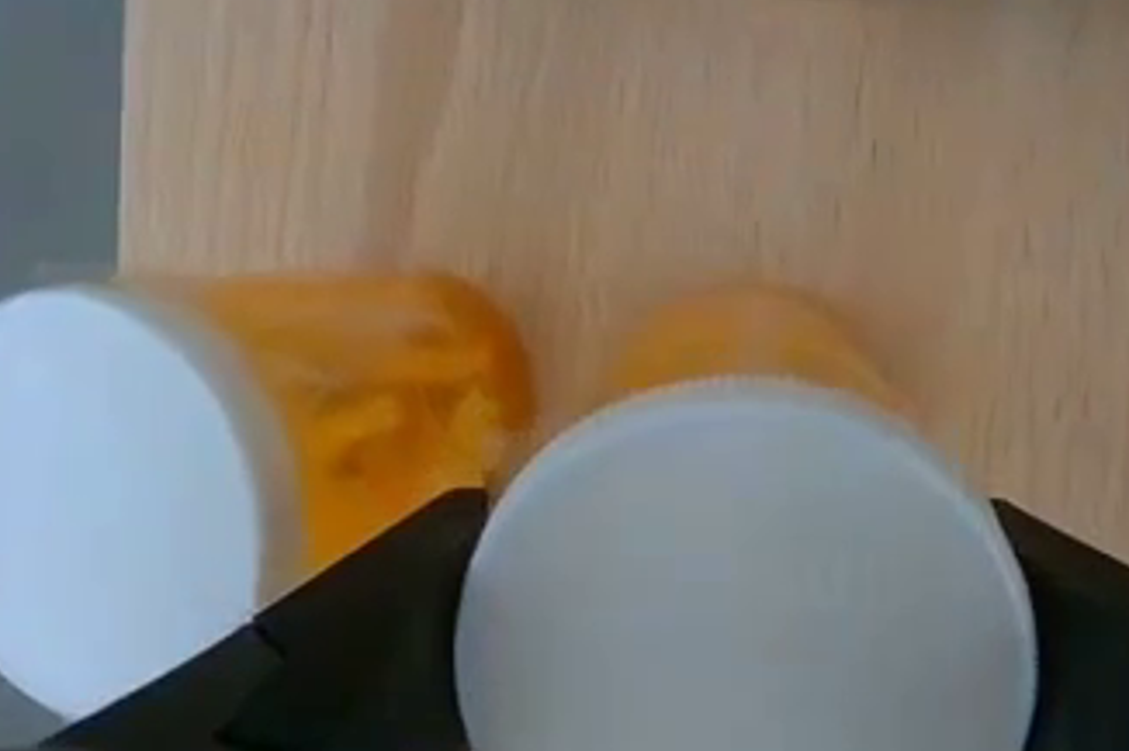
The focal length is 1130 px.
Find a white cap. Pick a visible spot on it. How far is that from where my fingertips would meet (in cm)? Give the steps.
Where the fingertips would meet: at (733, 552), depth ≈ 11.0 cm
White cap: at (746, 624), depth ≈ 8.4 cm
Ahead = object depth - fingertip depth = 8.4 - 11.0 = -2.6 cm
Right of the fingertips ≈ -0.1 cm
Down from the fingertips ≈ 0.1 cm
Straight-line distance = √(ahead² + right² + down²) = √((-2.6)² + (-0.1)² + 0.1²) = 2.6 cm
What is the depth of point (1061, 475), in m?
0.140
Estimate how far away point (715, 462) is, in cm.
8.2
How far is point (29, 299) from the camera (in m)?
0.108
